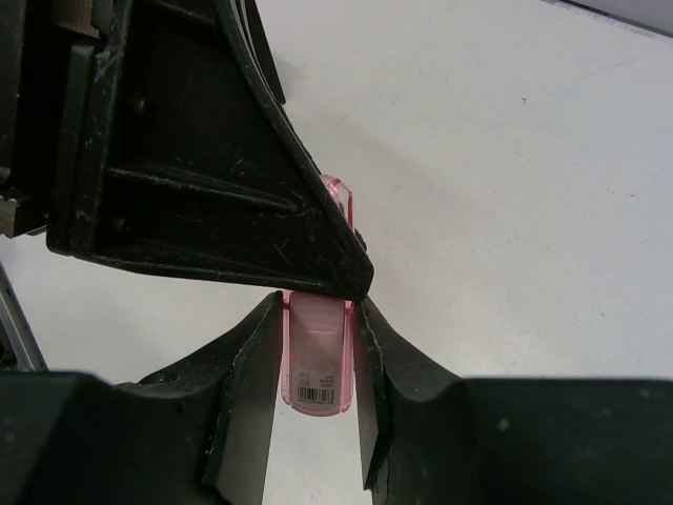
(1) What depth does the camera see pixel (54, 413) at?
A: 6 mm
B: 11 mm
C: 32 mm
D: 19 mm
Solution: C
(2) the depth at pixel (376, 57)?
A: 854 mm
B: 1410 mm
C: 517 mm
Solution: C
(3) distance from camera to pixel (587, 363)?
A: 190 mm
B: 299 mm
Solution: B
